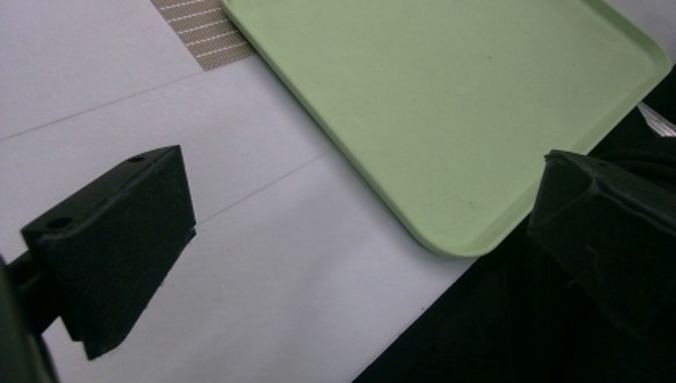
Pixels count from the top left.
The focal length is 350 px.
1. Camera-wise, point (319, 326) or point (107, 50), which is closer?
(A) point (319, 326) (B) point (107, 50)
A
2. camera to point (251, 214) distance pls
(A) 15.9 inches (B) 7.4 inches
B
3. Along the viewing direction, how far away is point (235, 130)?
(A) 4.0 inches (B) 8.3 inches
B
